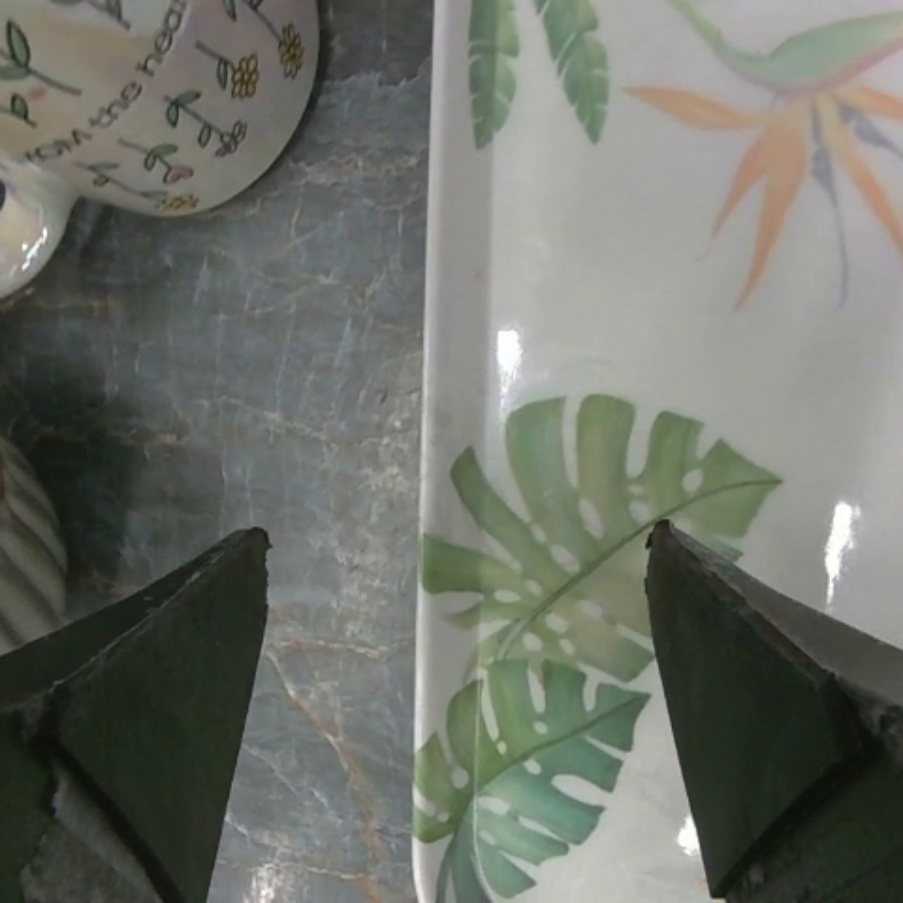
sideways move to the leaf-print tray near (824,234): right 8.2 centimeters
approach-axis distance from fingertips to the leaf-print tray near (824,234): 7.0 centimeters
